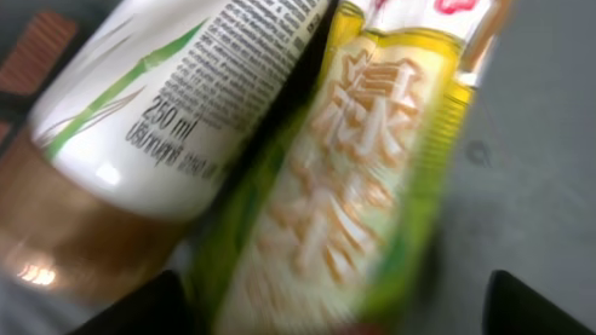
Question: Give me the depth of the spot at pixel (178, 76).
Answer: 0.082 metres.

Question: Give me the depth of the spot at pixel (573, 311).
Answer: 0.113 metres.

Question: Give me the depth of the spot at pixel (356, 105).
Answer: 0.076 metres.

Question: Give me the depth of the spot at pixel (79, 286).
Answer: 0.094 metres.

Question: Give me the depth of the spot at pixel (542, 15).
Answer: 0.112 metres.

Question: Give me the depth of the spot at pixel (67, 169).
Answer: 0.086 metres.

